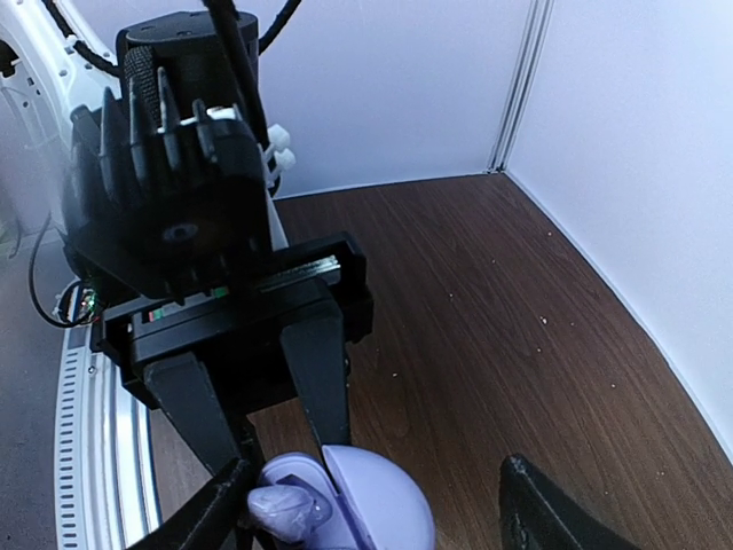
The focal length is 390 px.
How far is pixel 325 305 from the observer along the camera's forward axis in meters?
0.121

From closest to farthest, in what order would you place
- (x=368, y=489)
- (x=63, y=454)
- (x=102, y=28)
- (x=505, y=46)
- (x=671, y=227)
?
(x=368, y=489), (x=63, y=454), (x=102, y=28), (x=671, y=227), (x=505, y=46)

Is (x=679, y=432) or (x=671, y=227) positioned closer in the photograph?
(x=679, y=432)

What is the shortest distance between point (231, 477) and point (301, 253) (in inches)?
2.99

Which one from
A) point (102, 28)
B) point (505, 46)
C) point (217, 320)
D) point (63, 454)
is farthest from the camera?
point (505, 46)

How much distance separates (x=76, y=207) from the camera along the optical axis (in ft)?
0.154

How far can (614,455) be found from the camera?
37.5 cm

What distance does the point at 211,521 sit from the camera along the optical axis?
0.208 feet

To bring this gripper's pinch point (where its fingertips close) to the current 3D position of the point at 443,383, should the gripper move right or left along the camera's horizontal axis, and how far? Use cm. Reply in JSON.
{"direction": "right", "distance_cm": 8.2}

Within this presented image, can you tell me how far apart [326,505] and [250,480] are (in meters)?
0.021

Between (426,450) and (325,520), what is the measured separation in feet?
1.070

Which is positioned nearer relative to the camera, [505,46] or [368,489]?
[368,489]

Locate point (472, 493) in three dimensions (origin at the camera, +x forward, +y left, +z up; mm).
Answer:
(346, -103, -226)

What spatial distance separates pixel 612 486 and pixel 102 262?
0.505m

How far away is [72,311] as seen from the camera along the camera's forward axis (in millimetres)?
438

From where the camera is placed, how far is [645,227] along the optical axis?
1.681ft

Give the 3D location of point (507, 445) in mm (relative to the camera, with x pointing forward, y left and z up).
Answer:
(386, -151, -192)

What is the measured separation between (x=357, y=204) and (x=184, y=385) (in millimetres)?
574

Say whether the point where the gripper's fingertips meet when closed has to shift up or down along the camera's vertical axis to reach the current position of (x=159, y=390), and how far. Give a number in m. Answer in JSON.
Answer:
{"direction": "up", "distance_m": 0.020}

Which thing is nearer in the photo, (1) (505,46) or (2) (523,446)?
(2) (523,446)

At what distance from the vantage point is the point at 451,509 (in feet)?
1.095

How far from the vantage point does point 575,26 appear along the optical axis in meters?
0.533

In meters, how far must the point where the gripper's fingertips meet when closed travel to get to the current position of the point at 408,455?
0.313

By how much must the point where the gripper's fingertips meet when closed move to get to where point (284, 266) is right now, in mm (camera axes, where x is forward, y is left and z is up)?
(37, 31, 57)

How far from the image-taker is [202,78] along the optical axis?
13.0 cm

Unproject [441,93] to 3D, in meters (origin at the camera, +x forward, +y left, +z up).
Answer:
(0.674, -0.131, 0.338)

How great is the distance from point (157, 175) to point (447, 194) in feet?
2.262
